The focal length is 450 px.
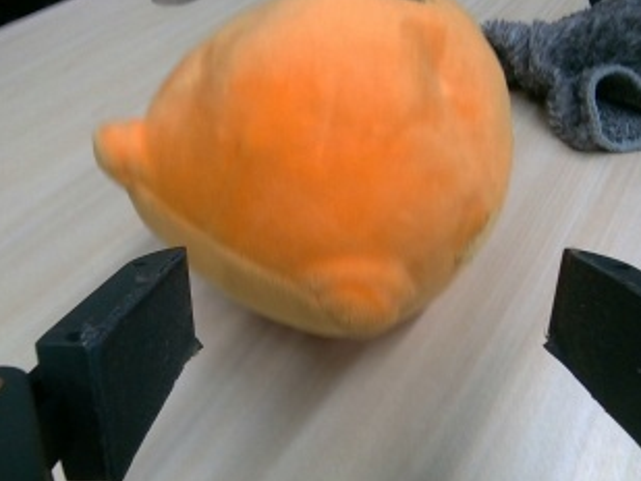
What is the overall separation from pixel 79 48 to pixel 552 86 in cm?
34.2

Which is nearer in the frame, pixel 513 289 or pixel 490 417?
pixel 490 417

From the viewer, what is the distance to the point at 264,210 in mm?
121

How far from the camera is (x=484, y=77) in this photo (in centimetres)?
13.2

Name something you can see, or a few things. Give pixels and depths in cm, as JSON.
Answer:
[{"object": "plush", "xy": [328, 168], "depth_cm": 11.7}]

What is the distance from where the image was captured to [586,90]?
22.5 cm

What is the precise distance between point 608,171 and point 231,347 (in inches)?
8.17

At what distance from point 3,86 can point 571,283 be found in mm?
386

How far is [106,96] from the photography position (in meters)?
0.309

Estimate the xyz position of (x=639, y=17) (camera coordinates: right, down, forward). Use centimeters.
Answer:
(17.5, -12.2, 24.0)

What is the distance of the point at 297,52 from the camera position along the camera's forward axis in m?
0.114

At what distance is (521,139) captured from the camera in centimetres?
25.0

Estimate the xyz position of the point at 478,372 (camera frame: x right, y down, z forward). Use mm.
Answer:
(59, 50, 167)

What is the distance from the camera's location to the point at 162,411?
0.167m

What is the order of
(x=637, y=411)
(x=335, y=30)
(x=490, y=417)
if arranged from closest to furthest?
1. (x=637, y=411)
2. (x=335, y=30)
3. (x=490, y=417)

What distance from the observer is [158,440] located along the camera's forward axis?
16.1 cm

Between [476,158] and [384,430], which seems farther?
[384,430]

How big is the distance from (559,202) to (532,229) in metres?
0.024
